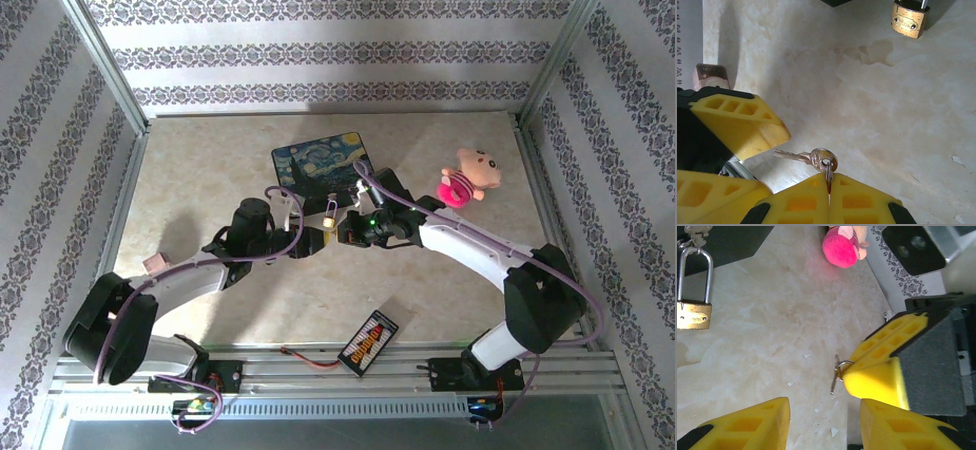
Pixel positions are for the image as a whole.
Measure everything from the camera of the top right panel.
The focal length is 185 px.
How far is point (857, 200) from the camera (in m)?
0.07
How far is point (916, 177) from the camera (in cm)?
18.4
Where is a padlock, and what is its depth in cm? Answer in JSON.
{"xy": [909, 18], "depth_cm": 15.4}
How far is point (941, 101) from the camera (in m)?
0.16
